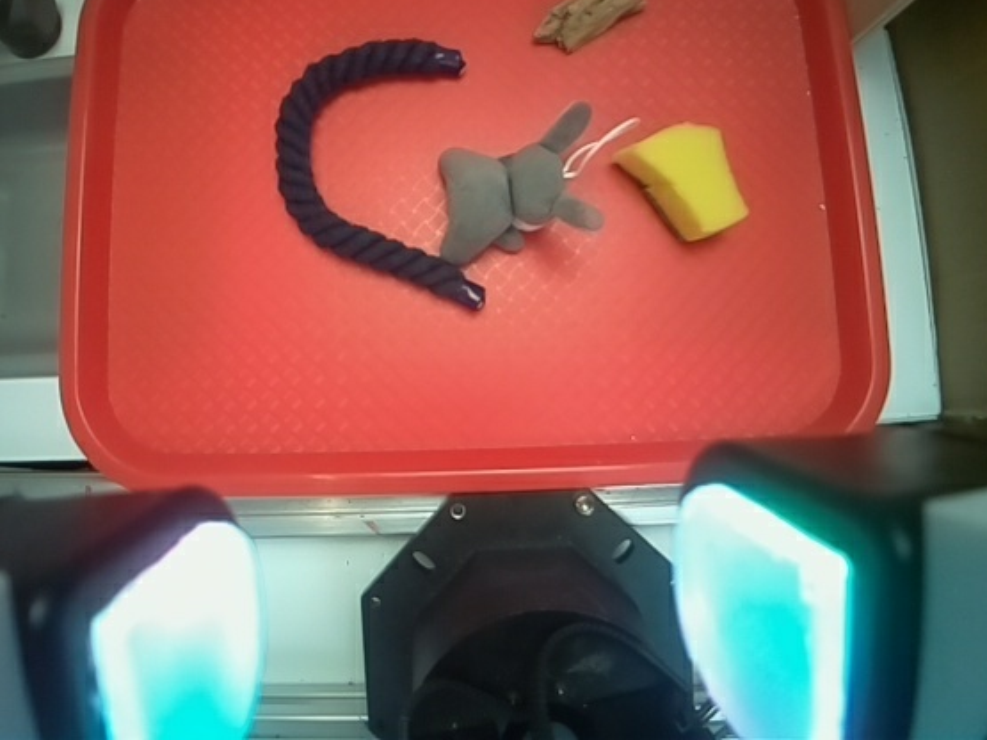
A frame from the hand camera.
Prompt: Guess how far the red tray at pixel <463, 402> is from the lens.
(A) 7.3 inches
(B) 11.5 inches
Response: B

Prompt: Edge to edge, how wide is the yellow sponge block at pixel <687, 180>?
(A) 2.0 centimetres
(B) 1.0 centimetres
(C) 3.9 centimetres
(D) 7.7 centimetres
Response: C

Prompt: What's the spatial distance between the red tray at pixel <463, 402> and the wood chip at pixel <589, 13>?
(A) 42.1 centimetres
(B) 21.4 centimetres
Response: B

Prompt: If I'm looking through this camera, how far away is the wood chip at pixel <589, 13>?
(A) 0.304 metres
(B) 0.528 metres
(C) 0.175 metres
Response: A

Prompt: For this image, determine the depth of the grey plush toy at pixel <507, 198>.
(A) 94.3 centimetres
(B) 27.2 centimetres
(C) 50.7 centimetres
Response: B

